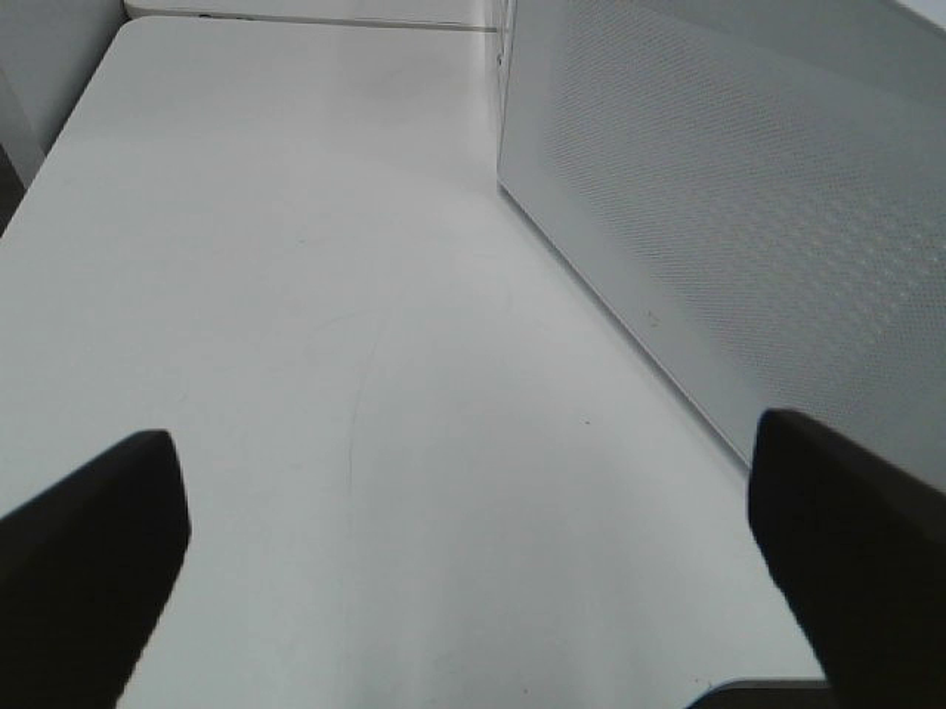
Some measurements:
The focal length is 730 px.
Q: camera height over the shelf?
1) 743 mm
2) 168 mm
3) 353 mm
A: 3) 353 mm
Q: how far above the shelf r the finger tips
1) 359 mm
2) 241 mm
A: 2) 241 mm
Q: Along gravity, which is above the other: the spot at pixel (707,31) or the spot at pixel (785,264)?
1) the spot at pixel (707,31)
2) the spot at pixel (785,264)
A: 1) the spot at pixel (707,31)
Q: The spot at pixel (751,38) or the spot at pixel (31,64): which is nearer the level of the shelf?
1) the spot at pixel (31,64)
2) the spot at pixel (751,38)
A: 1) the spot at pixel (31,64)
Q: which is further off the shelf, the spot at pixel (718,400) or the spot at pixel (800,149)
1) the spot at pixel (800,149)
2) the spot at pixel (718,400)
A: 1) the spot at pixel (800,149)
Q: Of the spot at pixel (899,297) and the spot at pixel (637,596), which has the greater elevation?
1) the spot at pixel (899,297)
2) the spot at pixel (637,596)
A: 1) the spot at pixel (899,297)
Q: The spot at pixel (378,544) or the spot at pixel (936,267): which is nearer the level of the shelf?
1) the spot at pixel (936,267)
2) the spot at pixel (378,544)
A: 2) the spot at pixel (378,544)
